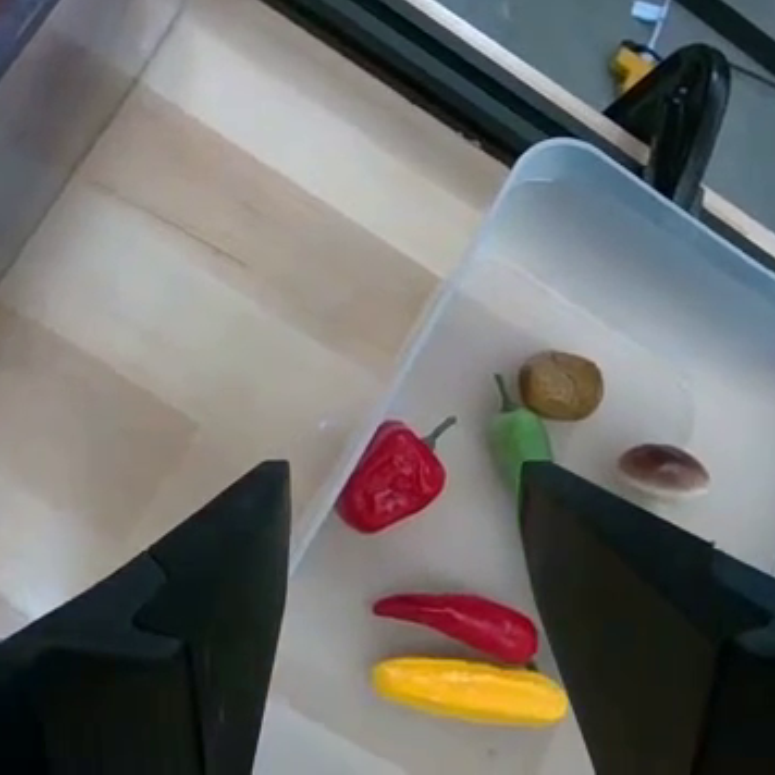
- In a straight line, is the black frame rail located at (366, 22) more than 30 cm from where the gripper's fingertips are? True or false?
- False.
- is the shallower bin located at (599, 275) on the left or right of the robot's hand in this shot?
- Right.
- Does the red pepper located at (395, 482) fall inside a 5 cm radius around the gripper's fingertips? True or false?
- False.
